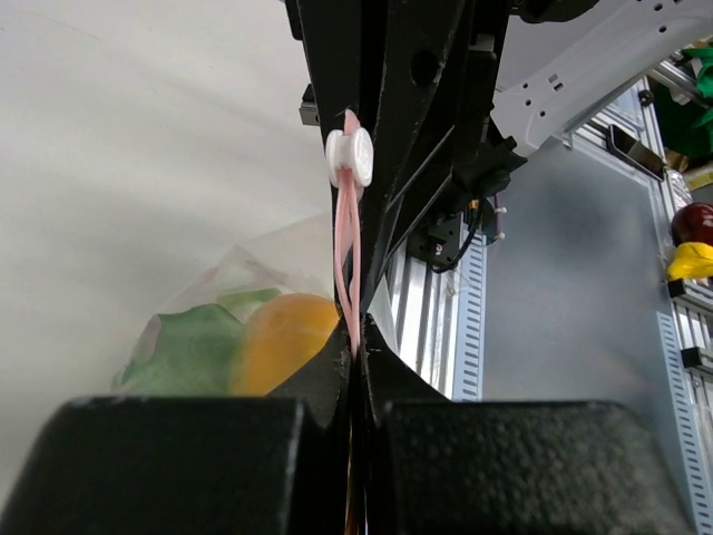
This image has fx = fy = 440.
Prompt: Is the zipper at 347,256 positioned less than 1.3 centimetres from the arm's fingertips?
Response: no

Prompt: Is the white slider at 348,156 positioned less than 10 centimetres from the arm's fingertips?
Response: yes

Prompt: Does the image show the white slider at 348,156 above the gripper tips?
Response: yes

